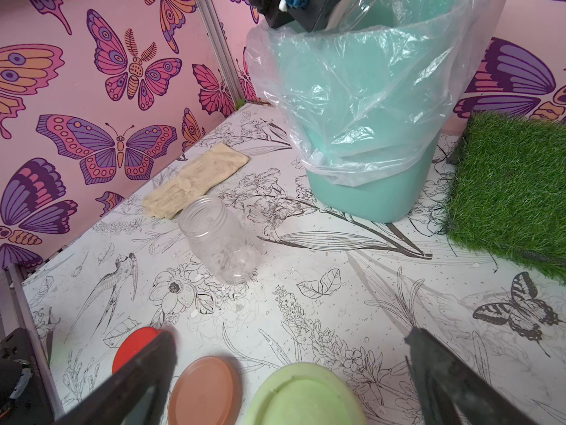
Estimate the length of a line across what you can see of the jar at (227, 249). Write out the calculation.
Real size: about 13.4 cm
Edge pixels: (188, 206), (251, 275)
Size in the image = sqrt((251 - 188)^2 + (275 - 206)^2) = 93 px
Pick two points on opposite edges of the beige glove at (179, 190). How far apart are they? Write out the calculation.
Real size: about 24.7 cm
Edge pixels: (146, 214), (235, 151)
Size in the image = sqrt((235 - 146)^2 + (214 - 151)^2) = 109 px
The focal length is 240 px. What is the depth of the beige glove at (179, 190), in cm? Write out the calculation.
Distance = focal length * real size / size in the image = 240 * 24.7 / 109 = 54.4 cm
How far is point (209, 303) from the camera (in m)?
0.369
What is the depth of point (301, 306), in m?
0.335
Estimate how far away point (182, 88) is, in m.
0.709
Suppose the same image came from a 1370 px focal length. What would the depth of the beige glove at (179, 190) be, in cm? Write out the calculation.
Distance = focal length * real size / size in the image = 1370 * 24.7 / 109 = 310.4 cm
